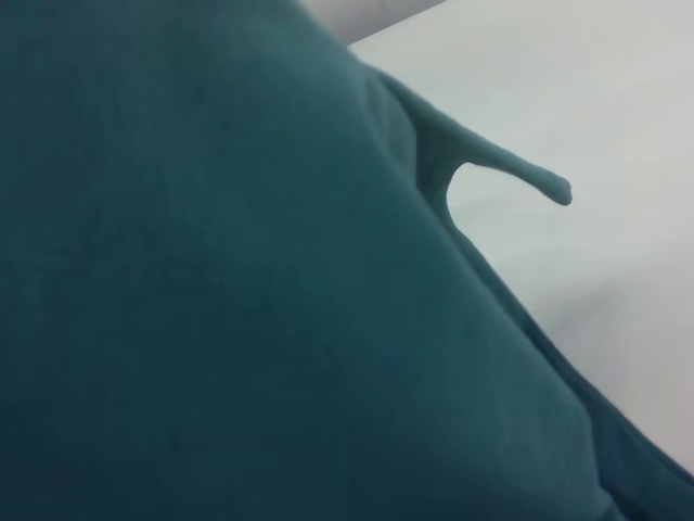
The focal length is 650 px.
**Question:** Depth-wise, which is further back, the point at x=511, y=34 or the point at x=574, y=262?
**Answer:** point at x=511, y=34

**Question:** closer to camera: the point at x=528, y=281 or the point at x=509, y=119?
**Answer:** point at x=528, y=281

**Question:** Find the depth of the point at x=628, y=40. Answer in centimeters. Roughly is fine. Digits only.
**Answer:** 45

**Question:** Which one is farther, camera-wise: the point at x=508, y=124 or the point at x=490, y=61?
**Answer:** point at x=490, y=61

**Question:** From the point at x=574, y=262, how far is the point at x=628, y=40 (centimeters)? Roughly is fine. Digits only.
**Answer:** 22

